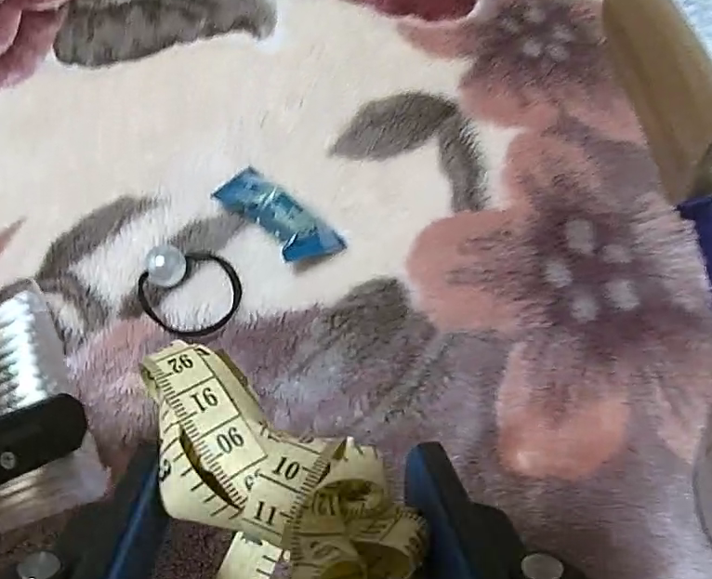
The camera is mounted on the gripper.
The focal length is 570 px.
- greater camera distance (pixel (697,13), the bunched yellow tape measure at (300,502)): Pixel (697,13).
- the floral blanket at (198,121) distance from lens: 37 cm.
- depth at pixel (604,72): 34 cm.
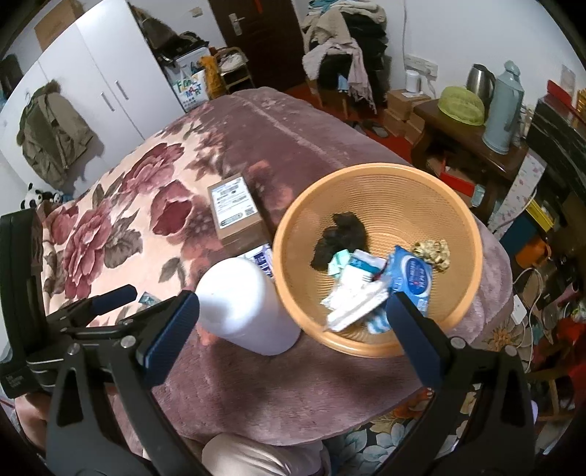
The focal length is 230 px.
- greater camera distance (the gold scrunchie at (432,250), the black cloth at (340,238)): The black cloth.
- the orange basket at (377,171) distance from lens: 33 cm.
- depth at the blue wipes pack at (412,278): 25 cm.
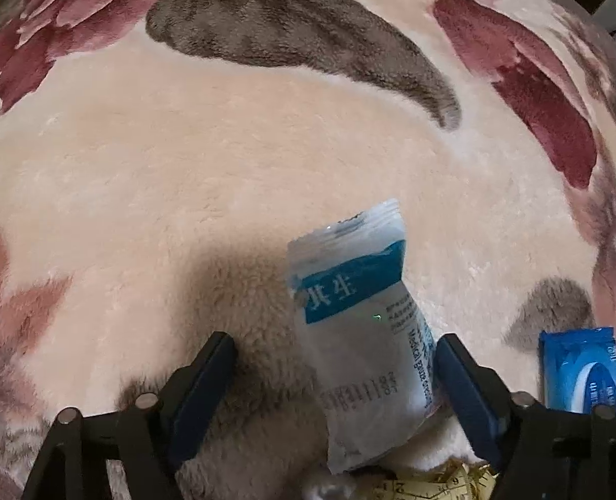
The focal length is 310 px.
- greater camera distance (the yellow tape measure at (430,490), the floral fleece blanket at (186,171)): The floral fleece blanket.
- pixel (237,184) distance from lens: 15 cm.
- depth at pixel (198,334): 12 cm.
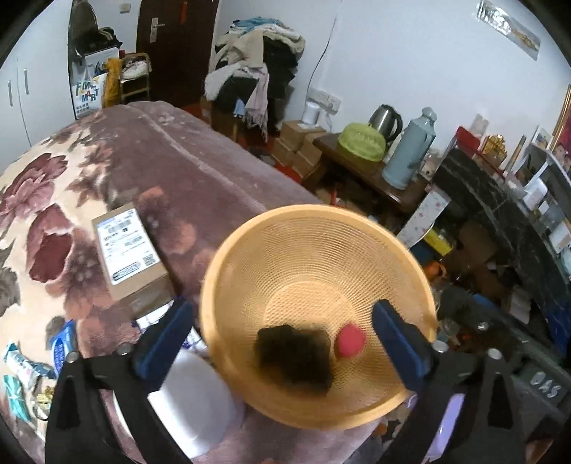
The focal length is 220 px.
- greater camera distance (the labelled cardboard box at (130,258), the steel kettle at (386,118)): The steel kettle.
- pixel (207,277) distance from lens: 22 cm.
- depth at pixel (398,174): 81 cm.
